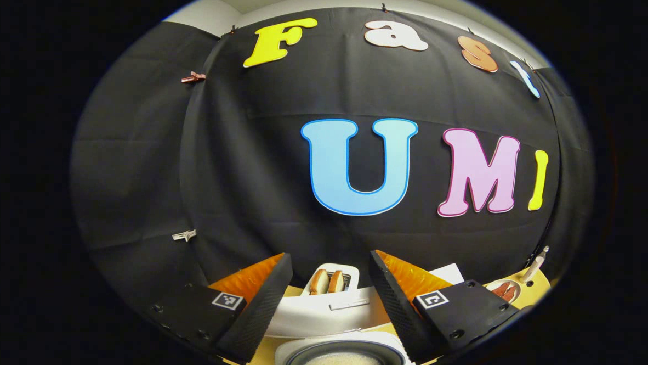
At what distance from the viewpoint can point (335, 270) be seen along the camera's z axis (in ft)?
1.419

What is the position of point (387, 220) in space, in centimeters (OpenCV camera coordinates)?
(18.2, 12.5, 46.9)

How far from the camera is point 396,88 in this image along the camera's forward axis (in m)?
0.410

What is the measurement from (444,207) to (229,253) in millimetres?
776

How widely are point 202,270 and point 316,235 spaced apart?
1.815ft

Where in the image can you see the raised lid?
[325,315]

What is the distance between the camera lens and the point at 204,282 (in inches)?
19.97

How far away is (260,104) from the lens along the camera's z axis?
48.1cm

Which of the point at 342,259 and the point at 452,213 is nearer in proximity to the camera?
the point at 452,213

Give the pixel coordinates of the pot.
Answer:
(345, 359)

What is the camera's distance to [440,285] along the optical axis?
0.243 ft

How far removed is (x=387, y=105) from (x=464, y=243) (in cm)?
54.4

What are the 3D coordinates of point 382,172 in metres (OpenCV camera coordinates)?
(0.159, -0.032, 0.458)

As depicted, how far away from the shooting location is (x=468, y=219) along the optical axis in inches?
15.34

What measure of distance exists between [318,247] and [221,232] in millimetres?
378

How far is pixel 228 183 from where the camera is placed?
532 millimetres

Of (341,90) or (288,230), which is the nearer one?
(341,90)

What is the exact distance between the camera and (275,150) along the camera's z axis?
0.498 metres
